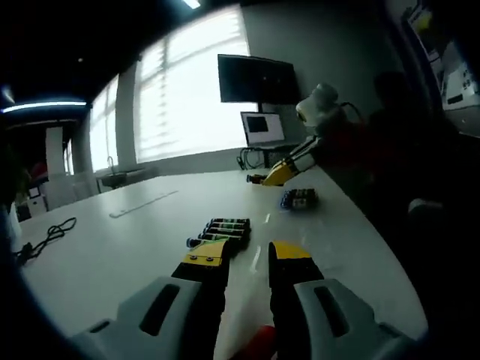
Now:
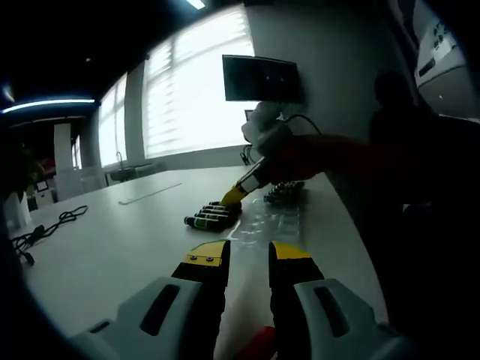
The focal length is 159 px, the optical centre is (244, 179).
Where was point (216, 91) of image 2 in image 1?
[211, 93]
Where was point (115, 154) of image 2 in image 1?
[107, 158]
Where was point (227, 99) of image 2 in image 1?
[222, 100]
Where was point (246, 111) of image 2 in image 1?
[242, 113]
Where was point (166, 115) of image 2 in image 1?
[158, 118]
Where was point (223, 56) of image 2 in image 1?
[219, 56]
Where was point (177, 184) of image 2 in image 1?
[172, 192]
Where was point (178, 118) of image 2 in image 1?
[171, 121]
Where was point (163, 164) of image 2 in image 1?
[156, 169]
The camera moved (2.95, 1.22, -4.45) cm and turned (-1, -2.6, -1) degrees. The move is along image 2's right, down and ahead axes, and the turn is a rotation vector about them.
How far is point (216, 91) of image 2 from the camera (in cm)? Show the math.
In image 1: (211, 93)
Lens distortion: too large to triangulate
Depth ≈ 159.2 cm
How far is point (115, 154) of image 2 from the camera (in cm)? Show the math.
In image 1: (107, 158)
Lens distortion: too large to triangulate
Depth ≈ 257.8 cm
